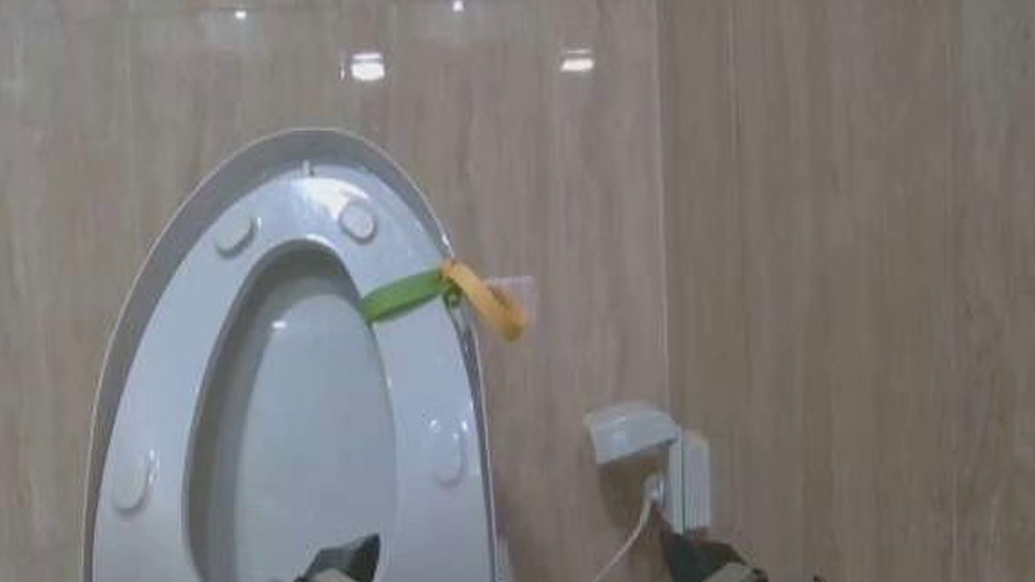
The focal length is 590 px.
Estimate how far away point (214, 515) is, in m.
0.587
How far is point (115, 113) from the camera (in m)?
0.869
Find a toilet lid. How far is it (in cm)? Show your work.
Pixel: (270, 430)
Edges: (91, 452), (483, 417)
Span in the image = sqrt((483 - 91)**2 + (452 - 417)**2) = 394 px
True span ~ 37.9 cm
Distance from the camera = focal length * true span / span in the image = 590 * 37.9 / 394 = 56.8 cm
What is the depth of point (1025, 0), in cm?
32.8
